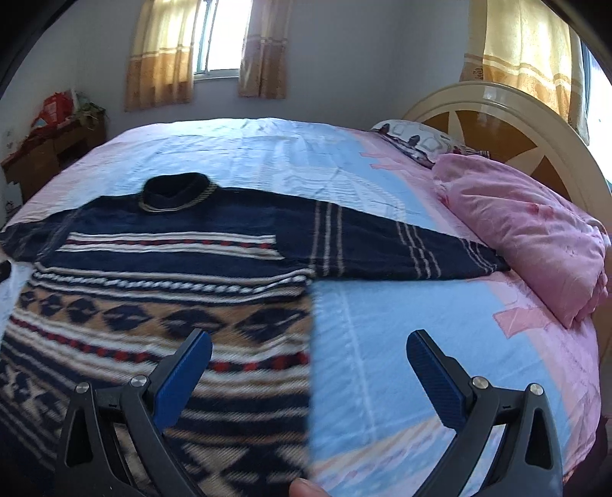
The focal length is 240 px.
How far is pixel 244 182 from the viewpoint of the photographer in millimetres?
479

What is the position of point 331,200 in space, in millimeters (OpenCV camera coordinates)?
(46, -124, 459)

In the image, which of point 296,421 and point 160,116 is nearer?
point 296,421

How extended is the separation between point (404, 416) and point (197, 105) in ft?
7.989

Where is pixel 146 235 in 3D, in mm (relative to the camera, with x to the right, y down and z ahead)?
(-229, -38, 273)

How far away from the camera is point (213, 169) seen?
0.520 m

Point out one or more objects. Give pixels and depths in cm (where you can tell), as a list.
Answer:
- headboard (509, 126)
- pink quilt (536, 245)
- pillow (417, 142): 80.4 cm

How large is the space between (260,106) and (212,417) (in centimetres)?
226.5

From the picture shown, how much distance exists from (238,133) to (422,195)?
2.414 feet

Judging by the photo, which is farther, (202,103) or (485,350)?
(202,103)

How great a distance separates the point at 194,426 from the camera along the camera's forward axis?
12.3 cm

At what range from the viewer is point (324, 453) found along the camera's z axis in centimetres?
12.5

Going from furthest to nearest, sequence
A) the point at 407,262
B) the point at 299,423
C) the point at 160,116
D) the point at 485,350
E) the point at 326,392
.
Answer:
the point at 160,116 > the point at 407,262 > the point at 485,350 > the point at 326,392 > the point at 299,423

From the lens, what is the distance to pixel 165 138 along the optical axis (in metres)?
0.760

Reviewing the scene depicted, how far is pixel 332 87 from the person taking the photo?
5.614ft

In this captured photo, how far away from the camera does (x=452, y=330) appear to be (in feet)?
0.743

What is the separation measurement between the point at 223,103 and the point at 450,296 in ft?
7.463

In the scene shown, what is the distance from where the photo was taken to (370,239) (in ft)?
1.109
